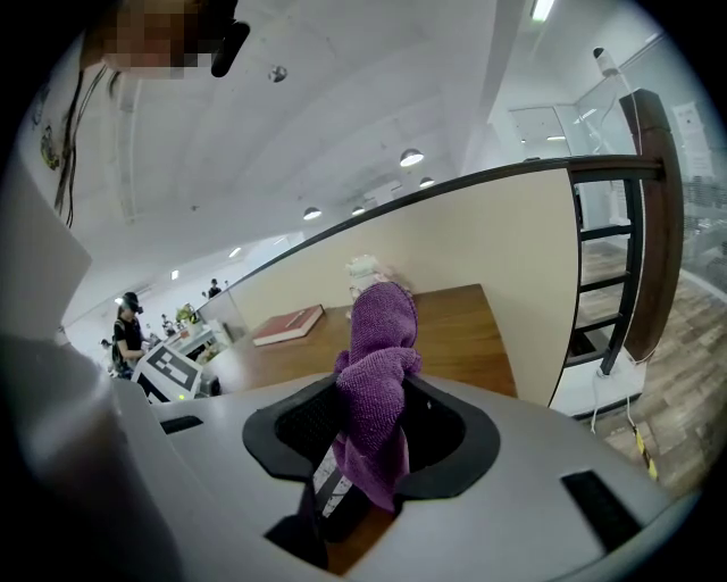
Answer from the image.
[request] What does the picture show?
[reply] A gripper holds a purple cloth over a wooden desk with a red book on it, in a bright office with people in the background.
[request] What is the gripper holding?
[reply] It is holding a purple cloth.
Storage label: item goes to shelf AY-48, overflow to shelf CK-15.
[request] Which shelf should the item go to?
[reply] The item should go to shelf AY-48.
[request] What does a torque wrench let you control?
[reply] How tightly a bolt is turned
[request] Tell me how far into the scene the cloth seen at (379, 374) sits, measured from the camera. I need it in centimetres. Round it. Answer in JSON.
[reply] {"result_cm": 8}
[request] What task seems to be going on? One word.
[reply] Wiping
